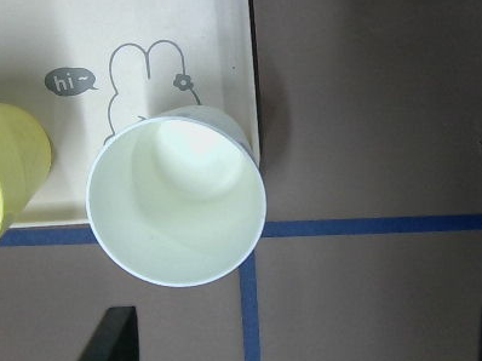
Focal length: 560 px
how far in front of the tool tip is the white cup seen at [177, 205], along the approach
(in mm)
It's 152 mm.

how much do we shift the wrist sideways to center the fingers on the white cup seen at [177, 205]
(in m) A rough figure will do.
About 0.07 m to the left, I think.

